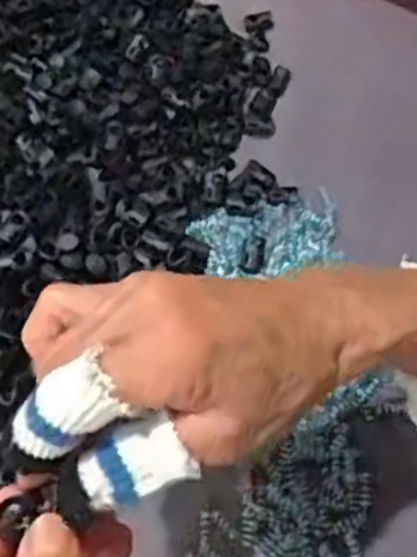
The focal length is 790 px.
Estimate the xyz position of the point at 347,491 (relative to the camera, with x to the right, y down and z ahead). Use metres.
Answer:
(0.071, 0.108, 0.409)

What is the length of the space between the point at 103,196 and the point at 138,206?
0.82 inches

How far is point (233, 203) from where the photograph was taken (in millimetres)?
475

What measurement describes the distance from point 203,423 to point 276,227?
23.9 centimetres

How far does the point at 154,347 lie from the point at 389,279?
11.6 cm

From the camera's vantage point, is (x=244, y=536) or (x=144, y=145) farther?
(x=144, y=145)

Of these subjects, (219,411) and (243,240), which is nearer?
(219,411)

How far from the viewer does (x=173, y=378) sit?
0.24m

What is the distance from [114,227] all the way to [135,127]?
0.08 m

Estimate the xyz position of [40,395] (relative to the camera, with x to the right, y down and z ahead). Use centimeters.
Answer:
(-5.2, 3.6, 24.6)

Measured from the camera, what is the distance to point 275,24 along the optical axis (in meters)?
0.56

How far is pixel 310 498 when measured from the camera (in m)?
0.41

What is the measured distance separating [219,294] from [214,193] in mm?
223

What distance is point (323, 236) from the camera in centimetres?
47.8

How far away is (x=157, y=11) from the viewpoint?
0.55 metres

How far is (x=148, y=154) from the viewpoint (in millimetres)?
484

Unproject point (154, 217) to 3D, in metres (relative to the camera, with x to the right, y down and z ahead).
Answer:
(-0.031, -0.035, 0.450)

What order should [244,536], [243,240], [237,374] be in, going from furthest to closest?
[243,240]
[244,536]
[237,374]

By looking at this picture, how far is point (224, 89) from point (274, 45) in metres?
0.07

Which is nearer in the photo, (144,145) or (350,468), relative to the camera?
(350,468)

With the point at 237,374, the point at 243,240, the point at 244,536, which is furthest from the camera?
the point at 243,240

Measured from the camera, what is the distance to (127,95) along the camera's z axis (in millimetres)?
500

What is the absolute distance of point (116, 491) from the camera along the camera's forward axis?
0.25 meters
